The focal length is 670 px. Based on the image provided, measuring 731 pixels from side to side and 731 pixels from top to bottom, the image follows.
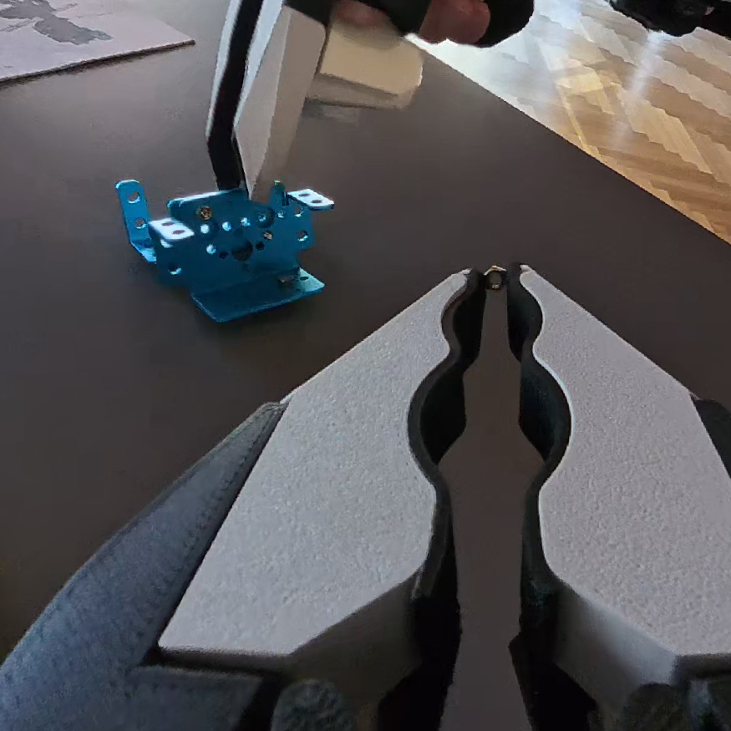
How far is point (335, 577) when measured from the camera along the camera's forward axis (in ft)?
0.245

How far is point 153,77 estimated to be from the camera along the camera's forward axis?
0.379 meters

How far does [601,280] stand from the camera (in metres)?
0.310

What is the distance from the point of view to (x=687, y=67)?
393.6 cm

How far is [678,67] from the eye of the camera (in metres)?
3.902

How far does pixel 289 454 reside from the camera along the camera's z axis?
0.092 meters

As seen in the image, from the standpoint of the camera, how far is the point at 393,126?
15.22 inches

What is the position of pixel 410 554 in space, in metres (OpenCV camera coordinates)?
(0.006, 0.020, 0.075)

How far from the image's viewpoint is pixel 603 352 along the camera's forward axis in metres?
0.100

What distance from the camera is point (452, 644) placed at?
18.2cm
